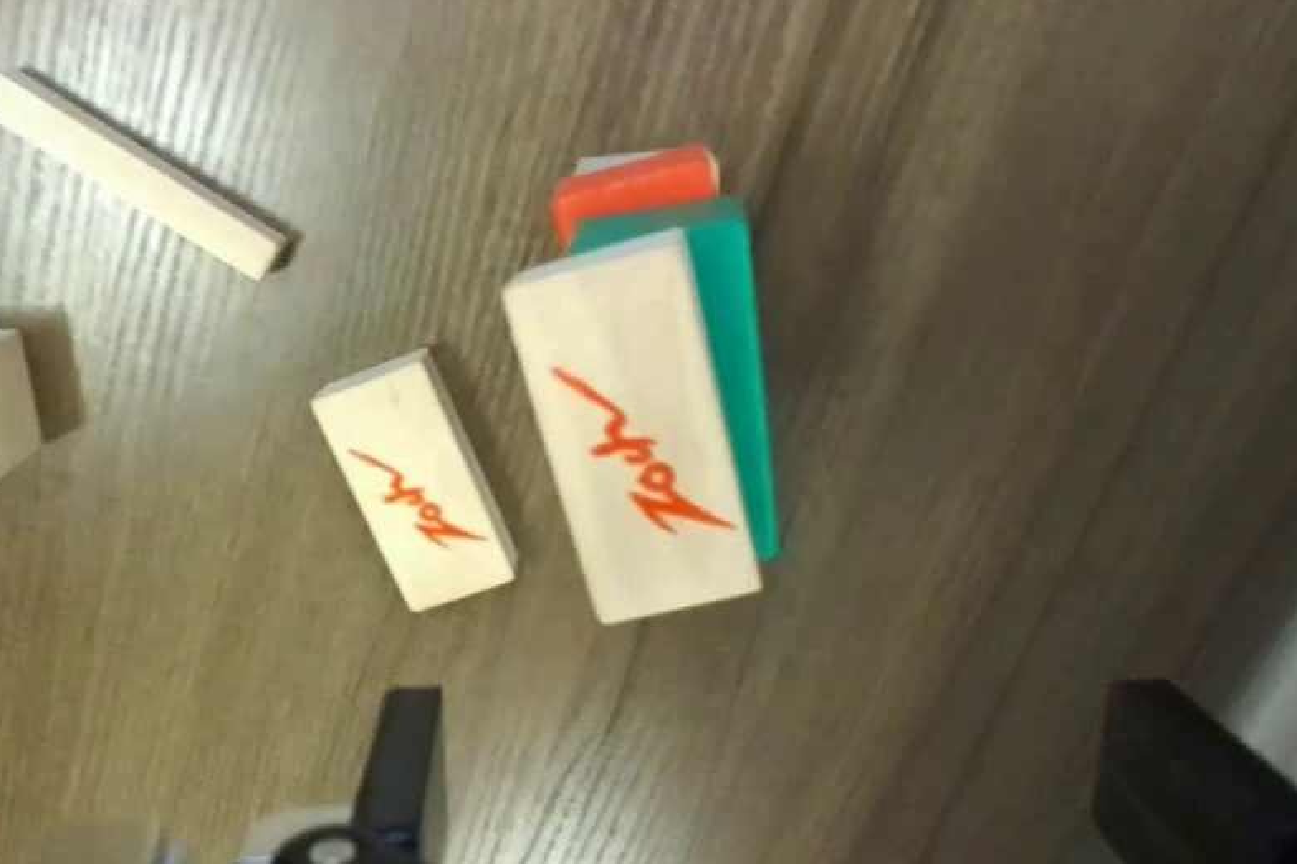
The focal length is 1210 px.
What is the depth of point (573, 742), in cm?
34.3
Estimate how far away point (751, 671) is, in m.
0.330
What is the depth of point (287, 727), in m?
0.345
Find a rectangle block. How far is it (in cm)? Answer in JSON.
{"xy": [416, 480], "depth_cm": 29.2}
